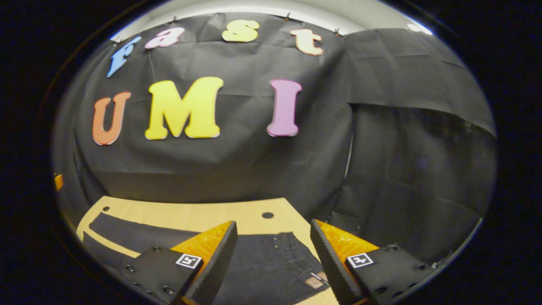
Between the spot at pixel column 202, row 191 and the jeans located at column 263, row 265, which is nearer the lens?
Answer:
The jeans located at column 263, row 265.
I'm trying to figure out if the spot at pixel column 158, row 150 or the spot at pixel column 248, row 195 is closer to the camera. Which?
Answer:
The spot at pixel column 158, row 150.
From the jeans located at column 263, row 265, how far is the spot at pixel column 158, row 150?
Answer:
64.8 centimetres.
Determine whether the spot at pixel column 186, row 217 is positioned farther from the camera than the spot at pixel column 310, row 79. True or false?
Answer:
False.
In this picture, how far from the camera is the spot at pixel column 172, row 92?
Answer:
51.0 centimetres.
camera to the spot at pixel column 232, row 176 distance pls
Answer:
66.2 centimetres.
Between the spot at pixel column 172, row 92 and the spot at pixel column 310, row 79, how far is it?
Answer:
68.9 centimetres.
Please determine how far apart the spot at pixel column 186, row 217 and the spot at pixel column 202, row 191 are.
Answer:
17.7 centimetres.
